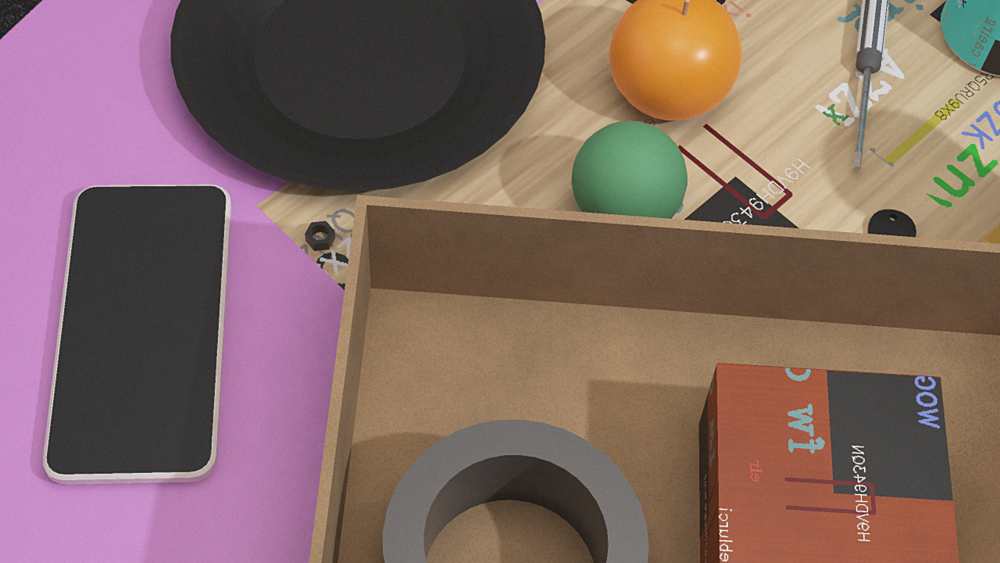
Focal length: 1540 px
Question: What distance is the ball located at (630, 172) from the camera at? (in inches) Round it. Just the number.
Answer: 29

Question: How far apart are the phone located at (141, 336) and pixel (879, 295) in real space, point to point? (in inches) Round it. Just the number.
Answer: 14

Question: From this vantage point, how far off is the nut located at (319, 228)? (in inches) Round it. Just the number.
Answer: 30

